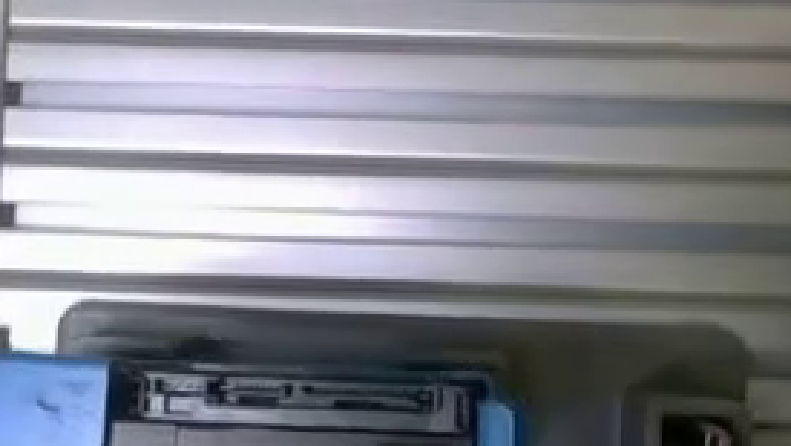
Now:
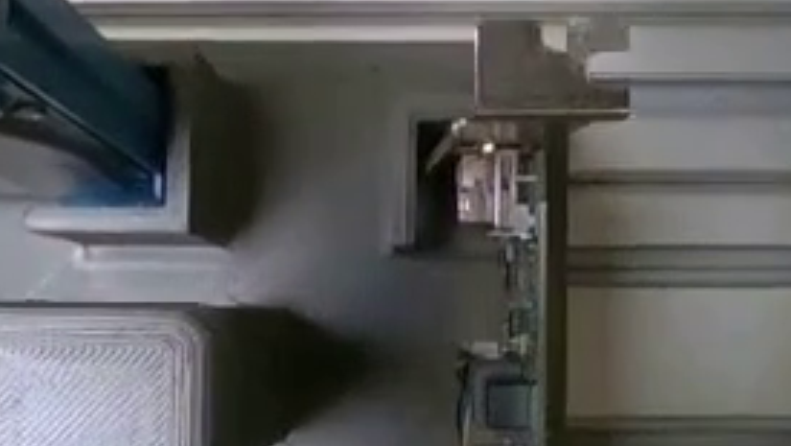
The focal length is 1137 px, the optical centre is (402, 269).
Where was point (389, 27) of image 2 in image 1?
[614, 307]
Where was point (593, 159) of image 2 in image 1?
[768, 412]
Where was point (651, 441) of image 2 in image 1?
out of view
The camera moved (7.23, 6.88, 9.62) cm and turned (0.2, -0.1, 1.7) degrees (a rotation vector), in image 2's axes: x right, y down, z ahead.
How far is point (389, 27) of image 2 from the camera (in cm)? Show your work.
Match in image 1: (614, 307)
Lens distortion: small
Corrected for the turn = (614, 307) rotated by (-0.2, 0.1, -1.7) degrees = (617, 305)
Parallax in y = 305 − 27 = 278 px
Pixels from centre = 305 − 269 = 36 px
Depth = (focal length × move down − pixels from centre × move ahead) / parallax = (1137 × 6.88 − 36 × 9.62) / 278 = (7822.56 − 346.32) / 278 = 7476.24 / 278 = 26.9 cm
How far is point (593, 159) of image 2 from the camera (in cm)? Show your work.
Match in image 1: (768, 412)
Lens distortion: small
Corrected for the turn = (768, 412) rotated by (-0.2, 0.1, -1.7) degrees = (774, 405)
Parallax in y = 405 − 159 = 246 px
Pixels from centre = 405 − 269 = 136 px
Depth = (focal length × move down − pixels from centre × move ahead) / parallax = (1137 × 6.88 − 136 × 9.62) / 246 = (7822.56 − 1308.32) / 246 = 6514.24 / 246 = 26.5 cm
